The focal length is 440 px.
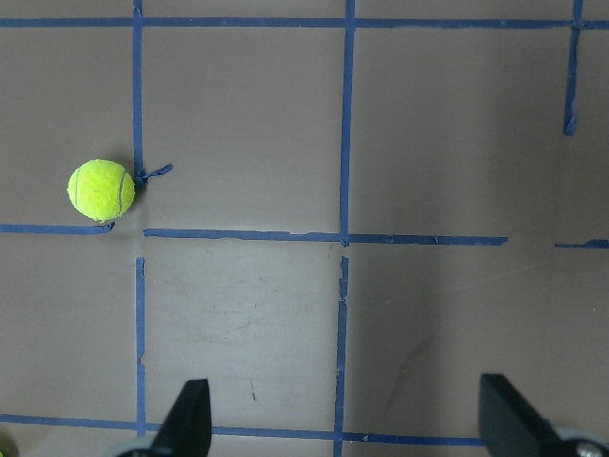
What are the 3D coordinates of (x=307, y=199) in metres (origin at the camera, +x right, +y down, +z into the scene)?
(-0.001, -0.032, 0.506)

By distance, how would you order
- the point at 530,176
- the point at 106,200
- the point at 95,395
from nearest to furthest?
1. the point at 106,200
2. the point at 530,176
3. the point at 95,395

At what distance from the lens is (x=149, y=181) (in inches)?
20.18

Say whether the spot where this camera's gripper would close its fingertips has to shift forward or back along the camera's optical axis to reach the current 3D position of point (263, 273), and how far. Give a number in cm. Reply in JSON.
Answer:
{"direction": "forward", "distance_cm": 35.6}

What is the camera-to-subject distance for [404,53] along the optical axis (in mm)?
487

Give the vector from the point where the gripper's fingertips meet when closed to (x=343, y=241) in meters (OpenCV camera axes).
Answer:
(0.029, -0.043, 0.348)

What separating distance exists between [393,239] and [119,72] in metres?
0.367

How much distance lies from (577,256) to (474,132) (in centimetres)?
18.3

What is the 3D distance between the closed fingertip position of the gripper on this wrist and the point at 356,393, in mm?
391

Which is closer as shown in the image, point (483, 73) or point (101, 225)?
point (483, 73)

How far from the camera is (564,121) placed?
0.486 metres

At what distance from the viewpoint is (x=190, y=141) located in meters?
0.506

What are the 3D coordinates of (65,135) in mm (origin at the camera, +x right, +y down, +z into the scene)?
(-284, -107, 512)

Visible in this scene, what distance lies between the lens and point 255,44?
49.3 centimetres

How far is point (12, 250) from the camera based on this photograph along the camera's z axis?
0.528 metres

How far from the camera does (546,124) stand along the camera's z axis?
0.487 meters

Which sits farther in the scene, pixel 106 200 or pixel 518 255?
pixel 518 255

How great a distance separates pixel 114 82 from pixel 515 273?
0.508 metres

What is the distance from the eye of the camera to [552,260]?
500 millimetres

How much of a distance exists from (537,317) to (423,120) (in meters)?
0.261

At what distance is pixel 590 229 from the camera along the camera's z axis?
19.48 inches

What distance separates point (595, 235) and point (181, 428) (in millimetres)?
523

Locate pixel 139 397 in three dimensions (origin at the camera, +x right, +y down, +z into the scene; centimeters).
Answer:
(-20.7, 20.7, 53.7)

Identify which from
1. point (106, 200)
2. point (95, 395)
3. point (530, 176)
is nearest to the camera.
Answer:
point (106, 200)

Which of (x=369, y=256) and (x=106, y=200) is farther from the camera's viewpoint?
(x=369, y=256)

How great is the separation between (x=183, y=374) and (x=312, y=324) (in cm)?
16.9

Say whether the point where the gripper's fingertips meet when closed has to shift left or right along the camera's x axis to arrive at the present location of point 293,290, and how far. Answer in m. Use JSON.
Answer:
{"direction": "left", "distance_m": 0.030}
